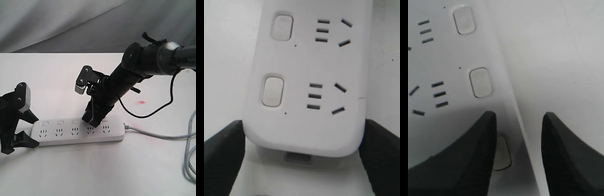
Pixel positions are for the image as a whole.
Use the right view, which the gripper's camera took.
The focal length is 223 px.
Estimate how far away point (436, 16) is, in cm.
13.3
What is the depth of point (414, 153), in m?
0.120
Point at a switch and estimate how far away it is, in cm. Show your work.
Pixel: (503, 153)
Edge pixels: (501, 169), (505, 139)
Size in pixels = √((505 - 501)² + (169 - 139)²) = 30 px
True size ≈ 1.6 cm
Distance from the camera = focal length · true size / size in pixels = 223 · 1.6 / 30 = 11.9 cm
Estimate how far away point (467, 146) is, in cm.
8.0
